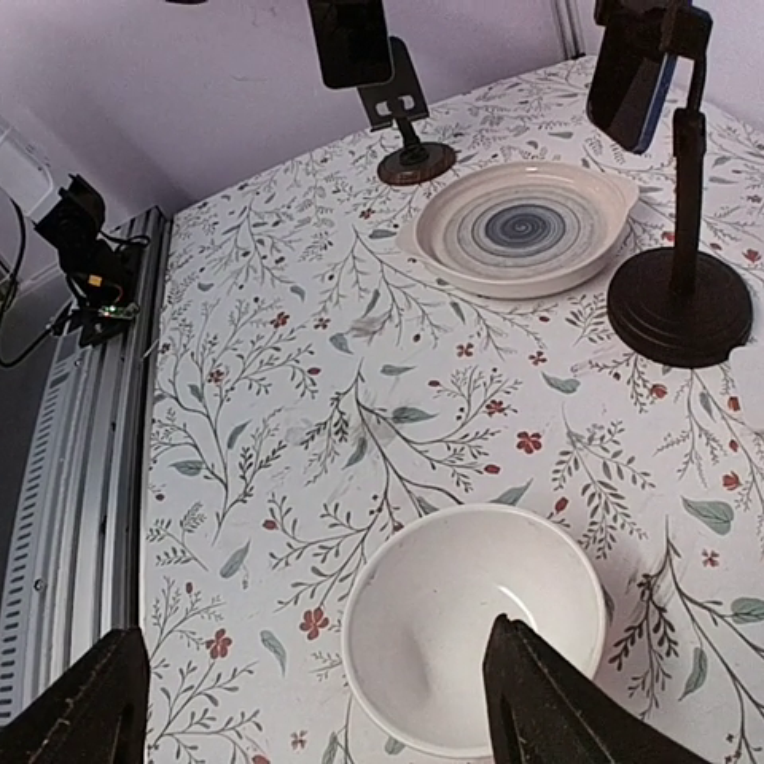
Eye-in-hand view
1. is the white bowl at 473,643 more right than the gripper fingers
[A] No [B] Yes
B
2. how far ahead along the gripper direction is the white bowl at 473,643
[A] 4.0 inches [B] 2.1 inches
A
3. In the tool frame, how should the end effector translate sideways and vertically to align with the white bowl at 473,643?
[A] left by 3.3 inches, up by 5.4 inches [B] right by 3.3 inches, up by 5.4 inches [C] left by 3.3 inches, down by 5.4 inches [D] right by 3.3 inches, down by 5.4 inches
D
